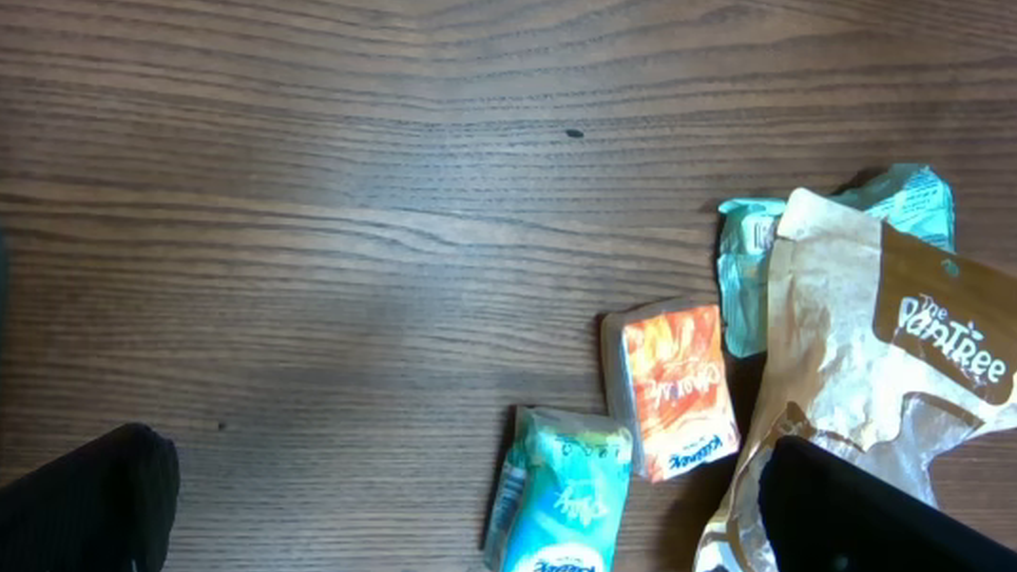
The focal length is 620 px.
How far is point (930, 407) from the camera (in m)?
0.26
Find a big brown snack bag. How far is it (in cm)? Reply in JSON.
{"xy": [921, 363], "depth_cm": 25.7}
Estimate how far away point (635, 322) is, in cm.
28.1
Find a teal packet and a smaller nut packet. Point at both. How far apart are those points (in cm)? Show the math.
Teal packet: pixel (565, 474), depth ≈ 25.9 cm
Smaller nut packet: pixel (662, 356), depth ≈ 27.8 cm
Offset across the image ≈ 6.6 cm
Depth offset = 27.8 - 25.9 = 1.9 cm
Straight-line distance = √(offset across the image² + depth offset²) = √(6.6² + 1.9²) = 6.9 cm
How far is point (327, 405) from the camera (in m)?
0.27
